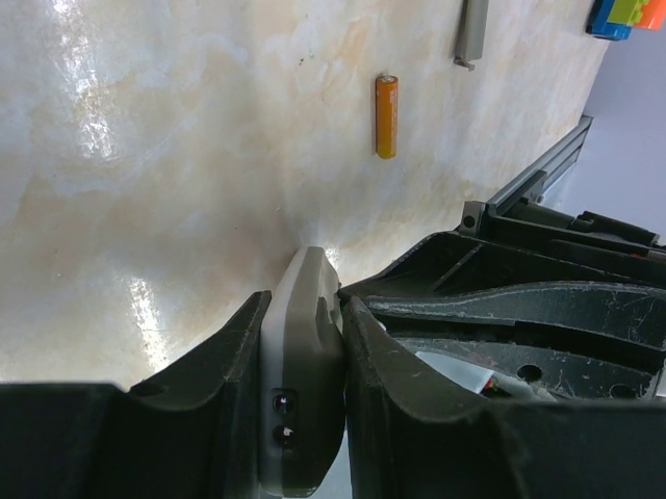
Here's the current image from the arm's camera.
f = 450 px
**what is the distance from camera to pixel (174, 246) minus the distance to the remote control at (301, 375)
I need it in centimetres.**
about 5.8cm

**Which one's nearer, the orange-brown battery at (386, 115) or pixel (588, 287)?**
pixel (588, 287)

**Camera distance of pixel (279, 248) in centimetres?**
about 21.4cm

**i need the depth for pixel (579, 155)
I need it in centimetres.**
about 75.3cm

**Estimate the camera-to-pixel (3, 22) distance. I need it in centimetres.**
about 9.5cm

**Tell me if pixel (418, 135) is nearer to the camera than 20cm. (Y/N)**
N

